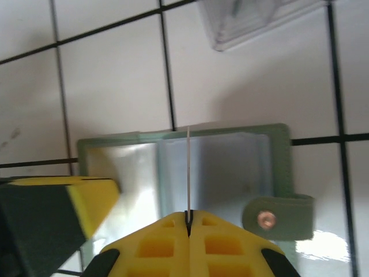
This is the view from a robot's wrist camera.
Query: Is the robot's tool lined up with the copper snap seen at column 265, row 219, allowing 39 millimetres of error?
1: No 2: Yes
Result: 1
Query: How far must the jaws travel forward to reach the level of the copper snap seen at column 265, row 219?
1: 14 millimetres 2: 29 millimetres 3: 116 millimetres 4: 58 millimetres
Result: 2
